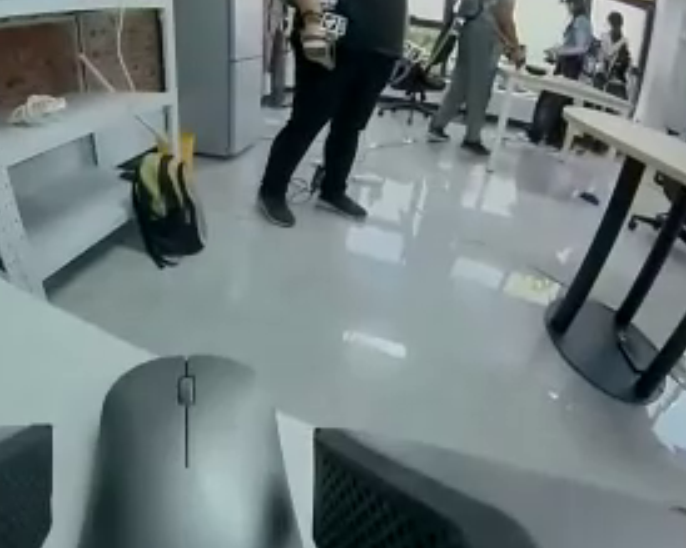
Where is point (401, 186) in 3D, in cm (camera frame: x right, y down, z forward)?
(39.2, -55.3, 255.1)

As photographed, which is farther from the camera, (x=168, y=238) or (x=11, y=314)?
(x=168, y=238)

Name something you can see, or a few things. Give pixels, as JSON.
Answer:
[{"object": "grey computer mouse", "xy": [191, 526]}]

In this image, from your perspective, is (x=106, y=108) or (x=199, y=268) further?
(x=199, y=268)

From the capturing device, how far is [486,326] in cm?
154.7

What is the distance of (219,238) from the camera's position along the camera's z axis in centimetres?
166.3

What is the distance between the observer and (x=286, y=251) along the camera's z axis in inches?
66.51

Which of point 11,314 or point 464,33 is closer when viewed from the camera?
point 11,314

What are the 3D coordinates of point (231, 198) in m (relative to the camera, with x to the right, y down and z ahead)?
(-0.590, -0.413, 2.008)

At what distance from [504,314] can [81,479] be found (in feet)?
5.59

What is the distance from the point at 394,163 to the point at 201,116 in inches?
56.84

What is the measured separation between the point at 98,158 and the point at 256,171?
3.336 feet

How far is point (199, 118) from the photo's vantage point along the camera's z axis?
2.31 m

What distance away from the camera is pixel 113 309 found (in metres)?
1.16

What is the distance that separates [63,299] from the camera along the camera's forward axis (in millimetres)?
1120

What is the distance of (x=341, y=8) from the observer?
131.3cm

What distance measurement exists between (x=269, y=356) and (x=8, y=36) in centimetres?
177.8

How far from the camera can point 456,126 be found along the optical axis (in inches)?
169.11
